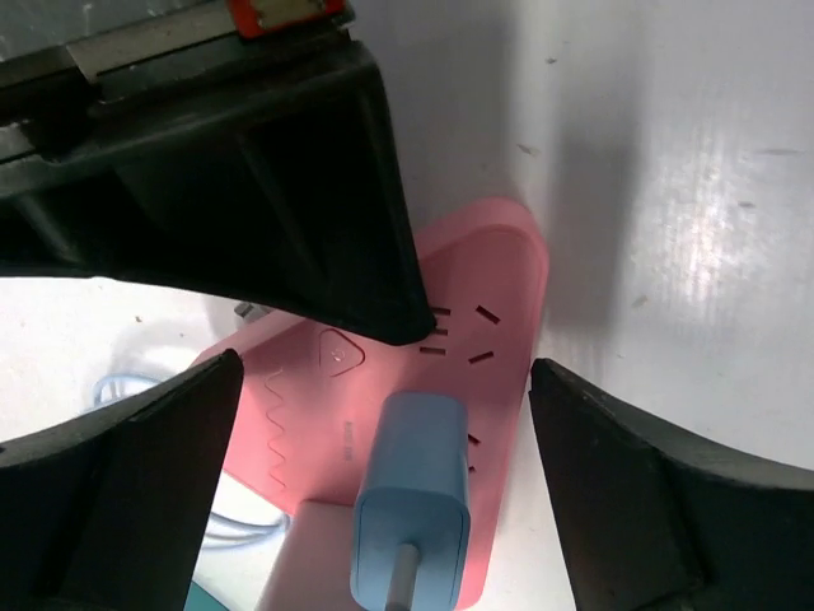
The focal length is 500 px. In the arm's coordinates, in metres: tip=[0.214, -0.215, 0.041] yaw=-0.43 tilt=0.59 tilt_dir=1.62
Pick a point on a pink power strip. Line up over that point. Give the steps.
Pink power strip: pixel (318, 385)
Going straight down, the gripper lands at: (385, 367)
Offset right in the picture ≈ -0.019 m
Offset up in the picture ≈ -0.007 m
Picture right, in the arm's axes = (cos(yaw), sin(yaw)) = (cos(-0.43), sin(-0.43)) = (0.909, -0.417)
Picture up, in the arm's axes = (-sin(yaw), cos(yaw)) = (0.417, 0.909)
Move = offset right · picture right + offset up · picture up = -0.019 · (0.909, -0.417) + (-0.007) · (0.417, 0.909) = (-0.020, 0.002) m
Target = tip + move = (0.214, -0.215) + (-0.020, 0.002) = (0.194, -0.213) m
Length of the move = √((-0.020)² + 0.002²) = 0.02010 m
Lined up before the move (within 0.02 m)? 0.02010 ≥ 0.02, so no
